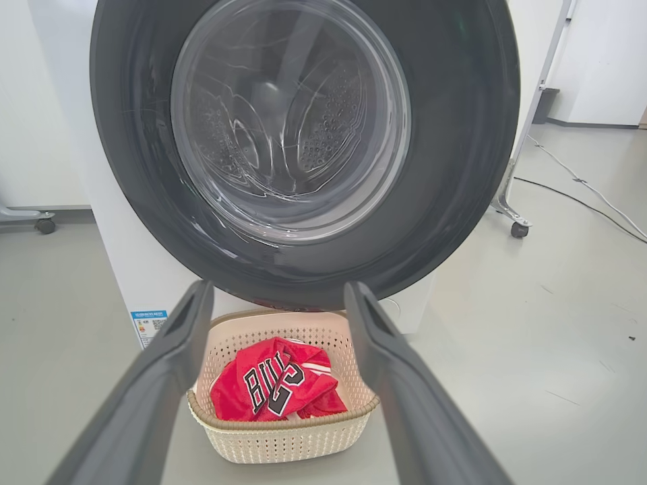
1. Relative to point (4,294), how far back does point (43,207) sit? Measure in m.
0.271 metres
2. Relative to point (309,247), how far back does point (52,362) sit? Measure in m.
0.157 metres
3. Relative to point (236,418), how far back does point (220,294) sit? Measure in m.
0.078 metres
